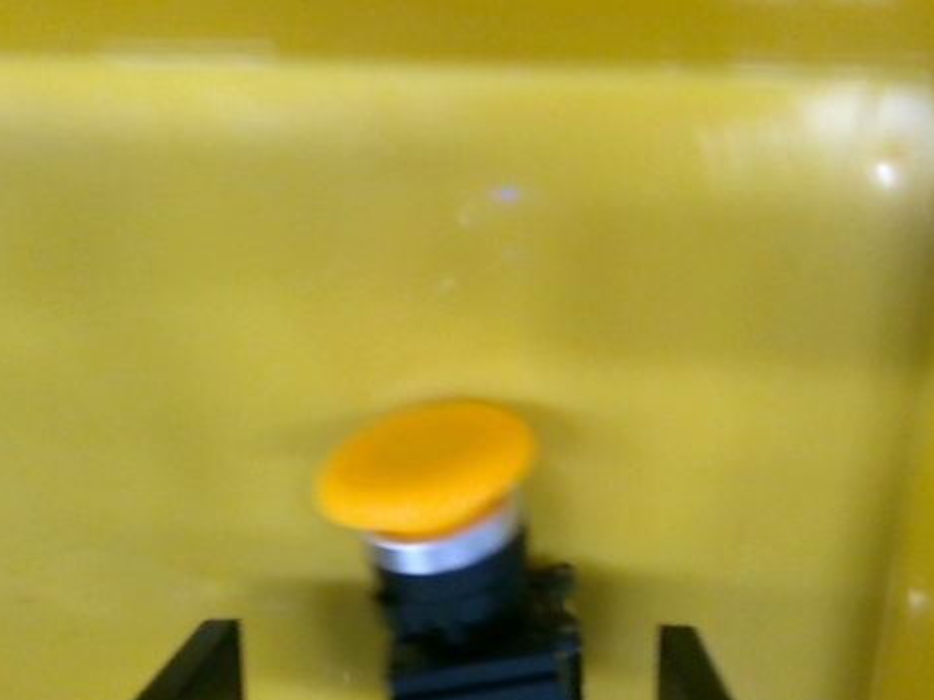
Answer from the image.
Measured against the yellow tray @ <742, 185>, the yellow button falls to the left in the image.
In this shot, the vertical image direction of the yellow button with respect to the yellow tray @ <742, 185> is down.
